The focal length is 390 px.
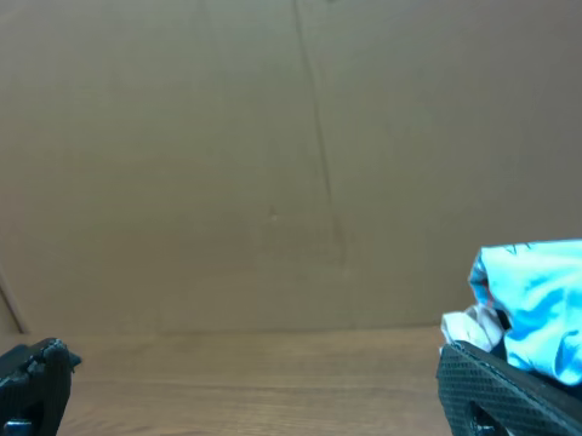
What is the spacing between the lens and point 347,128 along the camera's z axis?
1.909ft

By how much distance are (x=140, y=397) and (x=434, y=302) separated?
0.487m

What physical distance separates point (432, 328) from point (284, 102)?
423mm

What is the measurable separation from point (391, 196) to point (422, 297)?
17.2cm

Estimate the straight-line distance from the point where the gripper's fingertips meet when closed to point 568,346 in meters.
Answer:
0.349

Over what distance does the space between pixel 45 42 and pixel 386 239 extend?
2.224 feet

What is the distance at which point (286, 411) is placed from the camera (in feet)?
1.696

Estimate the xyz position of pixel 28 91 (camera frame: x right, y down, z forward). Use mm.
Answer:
(-499, -241, 698)

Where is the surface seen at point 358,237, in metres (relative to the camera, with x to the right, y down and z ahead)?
(0.104, 0.031, 0.633)

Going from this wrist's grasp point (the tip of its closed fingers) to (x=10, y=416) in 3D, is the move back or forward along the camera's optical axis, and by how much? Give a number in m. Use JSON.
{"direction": "back", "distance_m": 0.025}

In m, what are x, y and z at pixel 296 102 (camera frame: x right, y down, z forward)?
(0.007, -0.172, 0.586)

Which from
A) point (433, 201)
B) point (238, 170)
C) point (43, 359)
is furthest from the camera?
point (238, 170)

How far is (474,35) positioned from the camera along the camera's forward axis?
1.674 feet

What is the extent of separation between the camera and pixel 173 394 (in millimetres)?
594

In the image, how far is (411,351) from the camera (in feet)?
1.951

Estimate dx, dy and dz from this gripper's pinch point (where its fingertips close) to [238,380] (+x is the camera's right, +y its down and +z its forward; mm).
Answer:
(-73, 217, 506)

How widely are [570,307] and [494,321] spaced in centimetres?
11.8

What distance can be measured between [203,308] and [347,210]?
1.136ft

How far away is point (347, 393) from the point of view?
53.2 cm

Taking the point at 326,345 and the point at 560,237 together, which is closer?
the point at 560,237

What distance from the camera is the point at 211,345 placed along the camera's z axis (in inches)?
28.40

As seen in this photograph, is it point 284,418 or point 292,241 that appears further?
point 292,241

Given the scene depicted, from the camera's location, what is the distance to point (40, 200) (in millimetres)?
778

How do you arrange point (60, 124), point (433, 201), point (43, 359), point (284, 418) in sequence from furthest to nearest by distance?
point (60, 124), point (433, 201), point (284, 418), point (43, 359)

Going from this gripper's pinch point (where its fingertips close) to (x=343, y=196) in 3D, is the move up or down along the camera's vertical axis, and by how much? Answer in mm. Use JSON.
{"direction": "up", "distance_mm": 67}

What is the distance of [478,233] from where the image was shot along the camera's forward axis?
0.589 m

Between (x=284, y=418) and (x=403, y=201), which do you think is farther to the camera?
(x=403, y=201)
